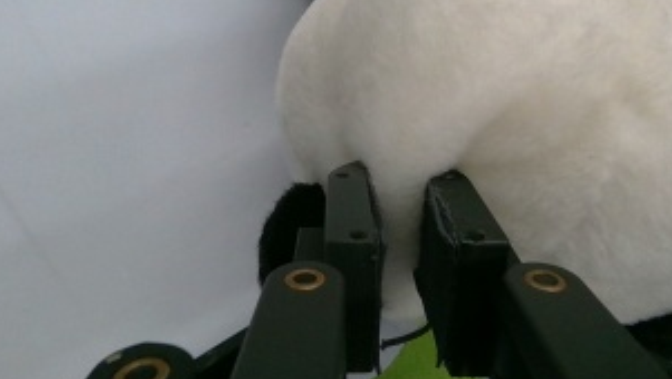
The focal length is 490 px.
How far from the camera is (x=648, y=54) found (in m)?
0.085

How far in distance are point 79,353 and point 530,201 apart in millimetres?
132

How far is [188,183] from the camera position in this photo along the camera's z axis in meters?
0.177

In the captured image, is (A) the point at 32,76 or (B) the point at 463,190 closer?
(B) the point at 463,190

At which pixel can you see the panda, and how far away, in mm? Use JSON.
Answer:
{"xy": [550, 101], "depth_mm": 87}

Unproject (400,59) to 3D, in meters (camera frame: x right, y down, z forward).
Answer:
(0.012, -0.024, 0.089)

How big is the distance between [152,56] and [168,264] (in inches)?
3.44

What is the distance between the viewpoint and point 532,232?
0.094 m

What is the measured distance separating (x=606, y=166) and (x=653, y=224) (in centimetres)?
1.4

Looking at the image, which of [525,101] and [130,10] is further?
[130,10]

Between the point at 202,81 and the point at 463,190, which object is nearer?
the point at 463,190

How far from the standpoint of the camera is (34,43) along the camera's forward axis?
0.184 meters

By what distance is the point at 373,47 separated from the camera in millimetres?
91

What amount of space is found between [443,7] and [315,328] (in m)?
0.060

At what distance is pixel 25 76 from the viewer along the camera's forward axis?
17.7 cm

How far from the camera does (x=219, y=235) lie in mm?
172

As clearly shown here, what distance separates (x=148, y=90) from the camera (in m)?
0.189

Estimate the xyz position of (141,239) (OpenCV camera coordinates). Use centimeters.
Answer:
(-6.5, 1.7, 16.4)
